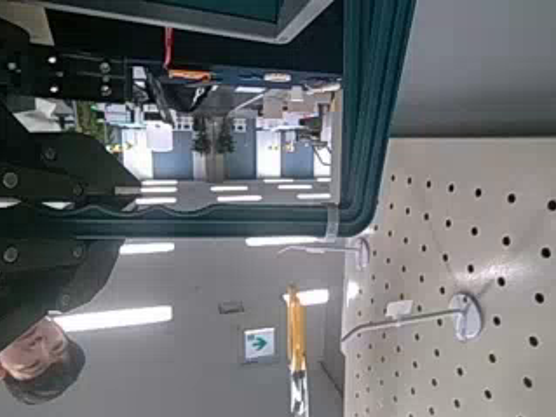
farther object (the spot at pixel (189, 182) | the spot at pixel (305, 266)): the spot at pixel (189, 182)
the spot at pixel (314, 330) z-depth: 4.26 meters
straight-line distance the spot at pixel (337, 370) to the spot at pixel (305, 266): 1.16 meters
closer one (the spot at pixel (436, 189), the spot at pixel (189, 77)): the spot at pixel (436, 189)
